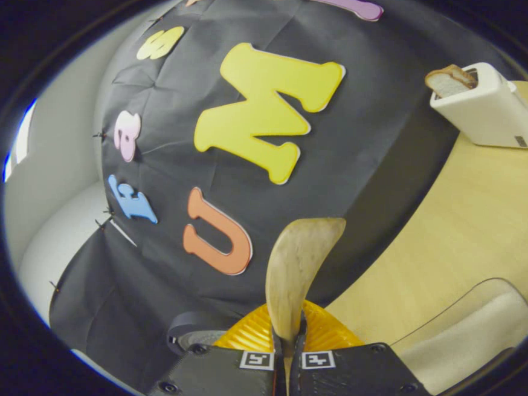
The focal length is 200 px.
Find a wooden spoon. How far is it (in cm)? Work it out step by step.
Position in the image: (298, 263)
Edges: (268, 259), (313, 279)
Apparent size = √((313 − 268)² + (279 − 259)²) = 49 px
True size ≈ 2.4 cm
Distance from the camera = focal length × true size ÷ apparent size = 200 × 2.4 ÷ 49 = 9.8 cm
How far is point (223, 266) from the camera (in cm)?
72.5
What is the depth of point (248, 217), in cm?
57.2
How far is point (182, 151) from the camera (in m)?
0.496
